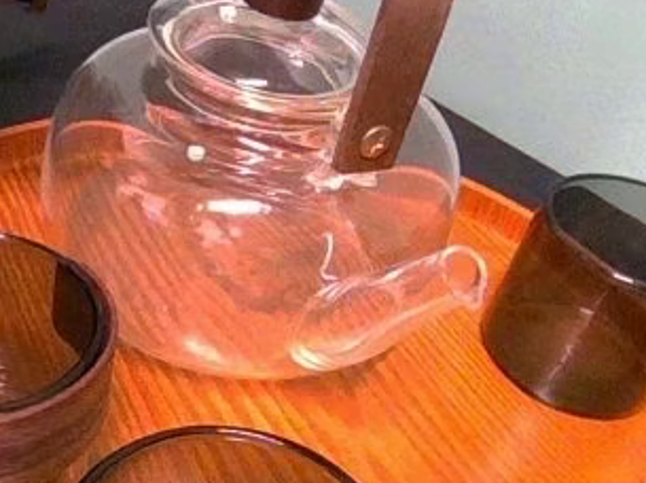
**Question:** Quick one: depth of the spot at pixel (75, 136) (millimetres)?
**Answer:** 254

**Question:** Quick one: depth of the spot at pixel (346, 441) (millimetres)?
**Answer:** 265

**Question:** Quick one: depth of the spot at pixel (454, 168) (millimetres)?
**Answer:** 292

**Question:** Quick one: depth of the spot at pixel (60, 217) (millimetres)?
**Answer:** 258

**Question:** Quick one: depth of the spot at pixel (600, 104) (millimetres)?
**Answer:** 440

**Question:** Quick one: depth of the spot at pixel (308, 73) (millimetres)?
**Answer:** 253

